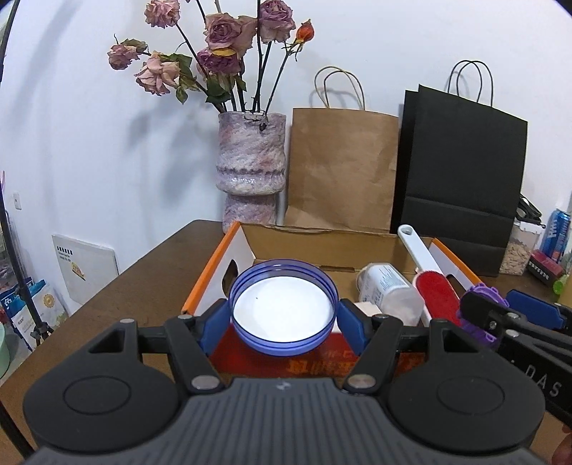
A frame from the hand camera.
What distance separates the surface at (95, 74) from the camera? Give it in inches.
Roughly 20.9 inches.

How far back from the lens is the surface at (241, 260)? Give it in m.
I'd estimate 0.367 metres.

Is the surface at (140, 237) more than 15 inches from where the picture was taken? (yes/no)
yes

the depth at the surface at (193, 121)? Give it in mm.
552 millimetres or so.

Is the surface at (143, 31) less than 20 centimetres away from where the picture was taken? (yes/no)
no

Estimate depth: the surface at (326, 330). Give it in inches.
Approximately 5.5 inches.

